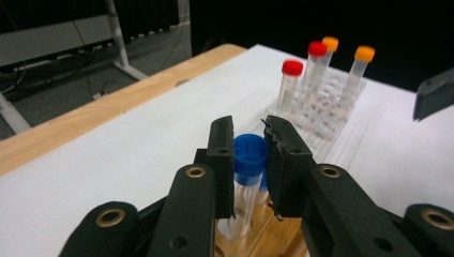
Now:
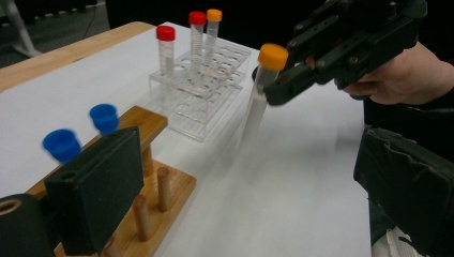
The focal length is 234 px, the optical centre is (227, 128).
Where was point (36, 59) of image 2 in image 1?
[147, 81]
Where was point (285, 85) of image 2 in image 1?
moved
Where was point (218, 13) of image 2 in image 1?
[336, 42]
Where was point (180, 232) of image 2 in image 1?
out of view
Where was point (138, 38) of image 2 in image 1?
[232, 61]
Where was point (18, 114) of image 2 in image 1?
[138, 134]
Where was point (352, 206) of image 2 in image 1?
out of view
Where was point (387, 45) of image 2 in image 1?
out of view
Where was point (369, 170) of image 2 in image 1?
on the gripper
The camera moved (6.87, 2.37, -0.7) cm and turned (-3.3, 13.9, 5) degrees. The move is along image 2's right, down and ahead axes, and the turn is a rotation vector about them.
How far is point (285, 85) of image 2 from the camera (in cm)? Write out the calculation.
Same point in image 1: it moved, so can't triangulate
Estimated depth ≈ 17.9 cm
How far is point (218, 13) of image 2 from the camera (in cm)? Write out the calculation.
Same point in image 1: (336, 42)
Lens distortion: small
With the camera's turn undone = (336, 42) rotated by (3.3, -13.9, -5) degrees = (267, 27)
Parallax in x = 267 − 218 = 49 px
Pixels from centre = 267 − 227 = 40 px
Depth = (focal length × move right − pixels from centre × move ahead) / parallax = (234 × 6.87 − 40 × (-0.7)) / 49 = (1607.58 − (-28)) / 49 = 1635.58 / 49 = 33.4 cm
